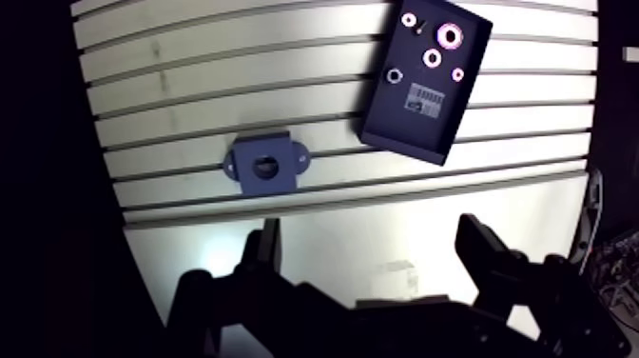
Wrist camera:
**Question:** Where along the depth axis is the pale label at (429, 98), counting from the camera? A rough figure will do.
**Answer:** approximately 0.46 m

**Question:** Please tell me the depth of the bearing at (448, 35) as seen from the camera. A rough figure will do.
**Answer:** approximately 0.42 m

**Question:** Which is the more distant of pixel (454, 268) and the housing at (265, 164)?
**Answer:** pixel (454, 268)

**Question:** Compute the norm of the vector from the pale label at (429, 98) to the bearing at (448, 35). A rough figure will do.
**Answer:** approximately 0.09 m

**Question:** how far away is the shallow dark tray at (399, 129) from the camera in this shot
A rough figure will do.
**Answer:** approximately 0.48 m

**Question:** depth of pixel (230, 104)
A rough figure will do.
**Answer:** approximately 0.46 m

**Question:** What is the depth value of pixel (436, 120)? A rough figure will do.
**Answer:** approximately 0.47 m

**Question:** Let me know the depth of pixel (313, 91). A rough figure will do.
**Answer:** approximately 0.46 m

